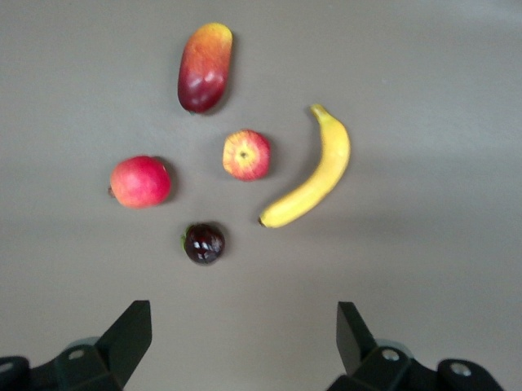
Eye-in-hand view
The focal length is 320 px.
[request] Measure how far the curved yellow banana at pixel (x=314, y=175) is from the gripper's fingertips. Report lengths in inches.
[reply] 12 inches
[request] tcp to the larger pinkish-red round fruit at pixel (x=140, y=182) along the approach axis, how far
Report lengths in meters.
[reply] 0.26 meters
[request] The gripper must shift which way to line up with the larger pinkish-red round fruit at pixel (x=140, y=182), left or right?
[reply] left
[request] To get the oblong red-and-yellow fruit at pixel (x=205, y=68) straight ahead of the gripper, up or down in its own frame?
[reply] up
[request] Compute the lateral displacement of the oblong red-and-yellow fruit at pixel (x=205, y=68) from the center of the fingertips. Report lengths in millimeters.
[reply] left 66 millimeters
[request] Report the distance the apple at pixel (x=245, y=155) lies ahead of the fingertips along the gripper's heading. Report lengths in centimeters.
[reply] 26 centimeters
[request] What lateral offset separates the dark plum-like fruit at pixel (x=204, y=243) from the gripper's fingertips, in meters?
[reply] left 0.07 meters
